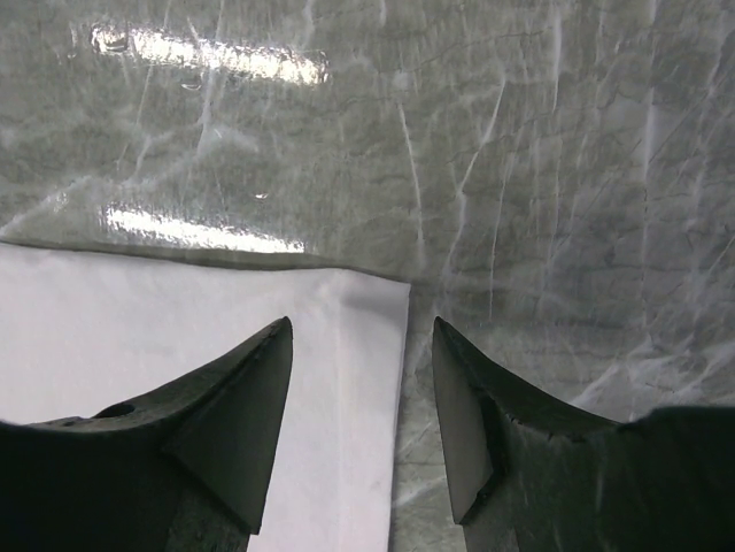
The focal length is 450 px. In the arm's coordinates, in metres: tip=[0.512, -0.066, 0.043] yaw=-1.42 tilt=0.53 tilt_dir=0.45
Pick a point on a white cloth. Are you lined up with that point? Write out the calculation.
White cloth: at (100, 328)
Spot straight below the gripper: (375, 297)
Gap right in the picture ≈ -0.128 m
Gap up in the picture ≈ -0.026 m
Picture right, in the arm's axes = (cos(yaw), sin(yaw)) = (cos(-1.42), sin(-1.42)) = (0.150, -0.989)
Picture up, in the arm's axes = (-sin(yaw), cos(yaw)) = (0.989, 0.150)
Move = gap right · picture right + gap up · picture up = -0.128 · (0.150, -0.989) + (-0.026) · (0.989, 0.150) = (-0.045, 0.123) m
Goal = tip + move = (0.512, -0.066) + (-0.045, 0.123) = (0.467, 0.057) m
Distance to move = √((-0.045)² + 0.123²) = 0.131 m
Lined up (within 0.02 m)? 0.131 ≥ 0.02, so no
